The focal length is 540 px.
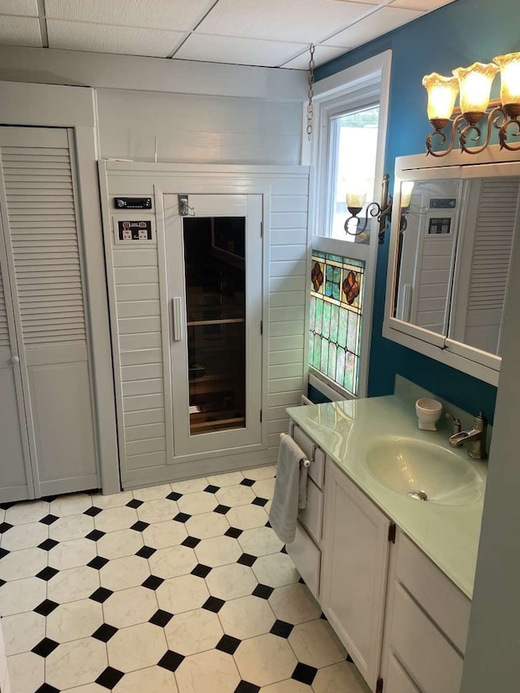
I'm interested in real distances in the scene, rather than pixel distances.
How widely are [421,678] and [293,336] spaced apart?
2213 millimetres

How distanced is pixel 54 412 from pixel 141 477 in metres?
0.68

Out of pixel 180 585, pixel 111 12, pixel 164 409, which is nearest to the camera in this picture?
pixel 111 12

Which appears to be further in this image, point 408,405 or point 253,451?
point 253,451

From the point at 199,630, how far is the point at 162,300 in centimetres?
173

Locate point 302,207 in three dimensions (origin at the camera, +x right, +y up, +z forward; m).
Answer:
(0.26, 0.86, 3.35)

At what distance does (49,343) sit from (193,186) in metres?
1.20

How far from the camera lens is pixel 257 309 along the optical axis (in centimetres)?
341

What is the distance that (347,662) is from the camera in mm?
2202

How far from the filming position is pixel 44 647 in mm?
2254

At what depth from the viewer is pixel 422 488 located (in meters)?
2.09

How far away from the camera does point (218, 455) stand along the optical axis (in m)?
3.55

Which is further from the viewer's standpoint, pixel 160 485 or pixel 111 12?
pixel 160 485

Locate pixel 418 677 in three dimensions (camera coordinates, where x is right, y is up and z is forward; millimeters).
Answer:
(472, -988, 1626)

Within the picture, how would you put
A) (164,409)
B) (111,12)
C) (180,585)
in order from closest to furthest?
(111,12)
(180,585)
(164,409)

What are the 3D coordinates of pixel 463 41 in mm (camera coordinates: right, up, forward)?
(755, 1133, 2012)

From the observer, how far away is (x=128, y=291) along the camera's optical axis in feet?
10.1

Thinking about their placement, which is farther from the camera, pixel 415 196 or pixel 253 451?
pixel 253 451

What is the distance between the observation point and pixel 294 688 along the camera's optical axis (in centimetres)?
208

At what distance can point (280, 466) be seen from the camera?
2463mm

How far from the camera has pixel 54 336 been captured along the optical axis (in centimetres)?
305

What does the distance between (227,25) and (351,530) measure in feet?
6.92

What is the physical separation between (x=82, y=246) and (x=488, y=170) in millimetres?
2089
